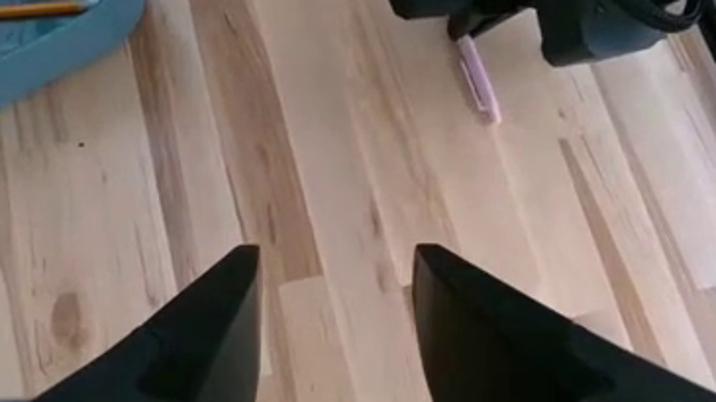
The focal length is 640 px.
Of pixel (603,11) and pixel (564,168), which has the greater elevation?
pixel (603,11)
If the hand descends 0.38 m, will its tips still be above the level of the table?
no
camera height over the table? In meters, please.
0.394 m
